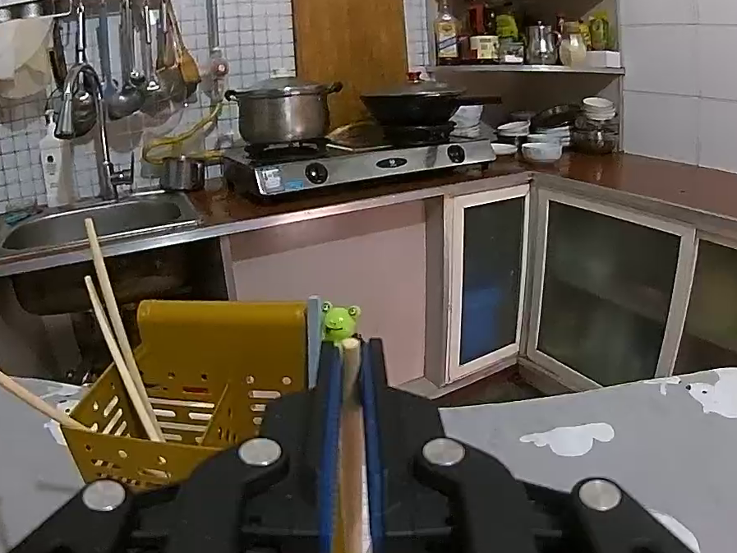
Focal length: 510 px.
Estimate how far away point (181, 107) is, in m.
1.476
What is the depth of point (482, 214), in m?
1.388
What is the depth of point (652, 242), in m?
1.099
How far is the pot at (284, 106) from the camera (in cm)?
132.9
